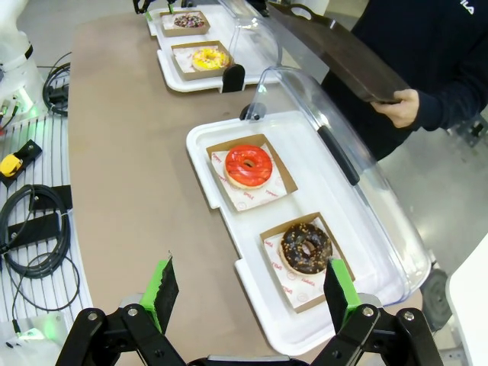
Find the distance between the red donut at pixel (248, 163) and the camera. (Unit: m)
0.510 m

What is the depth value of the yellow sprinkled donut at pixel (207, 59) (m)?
0.649 m

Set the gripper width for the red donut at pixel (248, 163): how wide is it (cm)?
8.7 cm

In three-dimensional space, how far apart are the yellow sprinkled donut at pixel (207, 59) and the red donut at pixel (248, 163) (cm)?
33.3 cm

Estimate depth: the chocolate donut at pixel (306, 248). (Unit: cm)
45.0 cm

